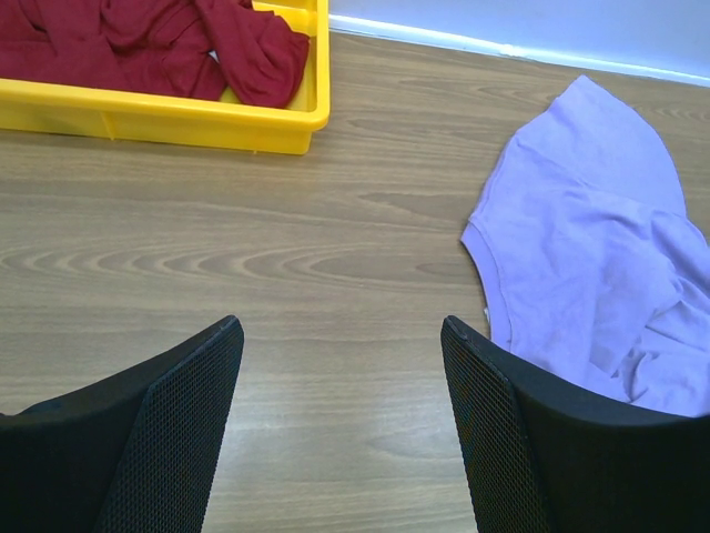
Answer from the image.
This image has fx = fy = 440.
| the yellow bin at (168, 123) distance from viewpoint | 14.6in |
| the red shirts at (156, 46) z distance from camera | 16.7in |
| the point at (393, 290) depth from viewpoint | 15.0in |
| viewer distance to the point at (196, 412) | 4.3in |
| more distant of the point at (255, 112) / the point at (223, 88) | the point at (223, 88) |
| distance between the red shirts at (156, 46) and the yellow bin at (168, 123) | 4.5in |
